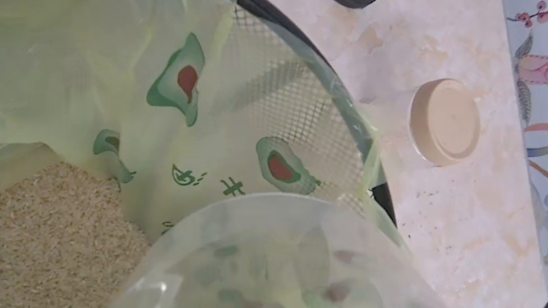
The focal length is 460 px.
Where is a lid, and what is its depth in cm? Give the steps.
Location: (446, 114)
Edge pixels: (438, 80), (450, 164)
Size in pixels = √((450 − 438)² + (164 − 80)²) = 85 px
Real size ≈ 7.9 cm
Distance from the camera = focal length × real size / size in pixels = 460 × 7.9 / 85 = 42.8 cm
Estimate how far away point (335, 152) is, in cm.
20.8
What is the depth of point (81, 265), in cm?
35.7
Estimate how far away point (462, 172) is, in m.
0.635
